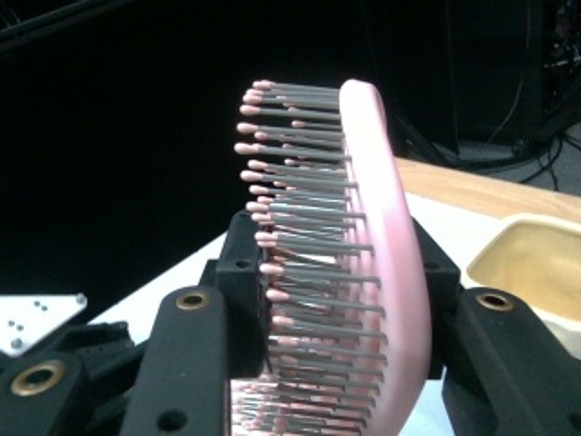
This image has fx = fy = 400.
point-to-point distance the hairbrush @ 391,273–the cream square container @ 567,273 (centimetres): 26.1
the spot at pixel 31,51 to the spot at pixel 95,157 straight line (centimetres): 28.6
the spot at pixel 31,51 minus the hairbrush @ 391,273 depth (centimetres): 83.2
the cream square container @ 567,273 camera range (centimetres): 26.9
